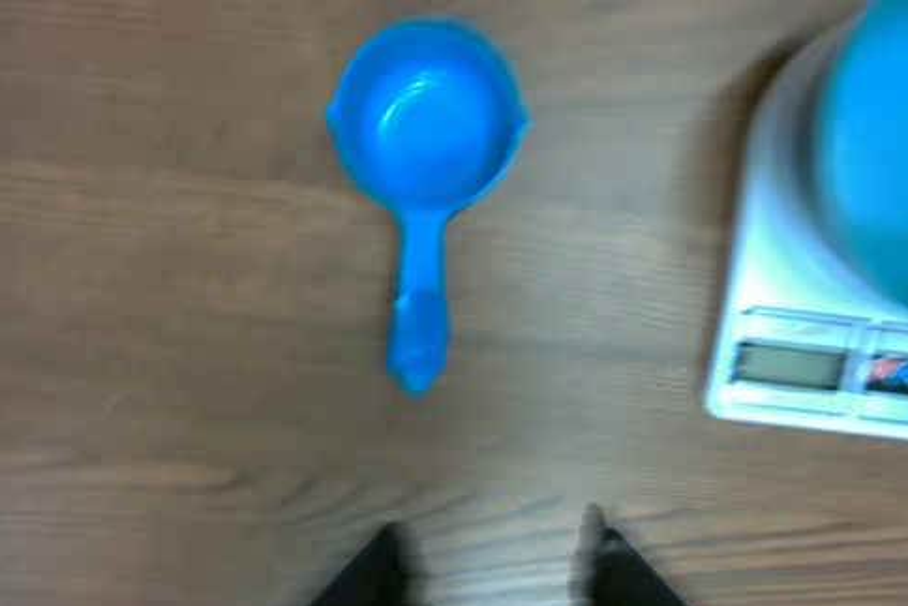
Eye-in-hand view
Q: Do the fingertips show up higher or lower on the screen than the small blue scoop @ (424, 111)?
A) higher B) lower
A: B) lower
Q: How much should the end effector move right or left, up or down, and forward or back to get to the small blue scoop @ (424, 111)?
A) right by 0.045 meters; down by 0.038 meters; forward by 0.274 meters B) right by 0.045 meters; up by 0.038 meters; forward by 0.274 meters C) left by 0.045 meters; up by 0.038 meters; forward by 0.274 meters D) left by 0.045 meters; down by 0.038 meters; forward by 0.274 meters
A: C) left by 0.045 meters; up by 0.038 meters; forward by 0.274 meters
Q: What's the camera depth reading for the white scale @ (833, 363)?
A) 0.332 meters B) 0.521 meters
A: A) 0.332 meters
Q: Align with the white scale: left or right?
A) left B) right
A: B) right
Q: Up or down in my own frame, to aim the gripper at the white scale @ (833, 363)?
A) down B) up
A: A) down
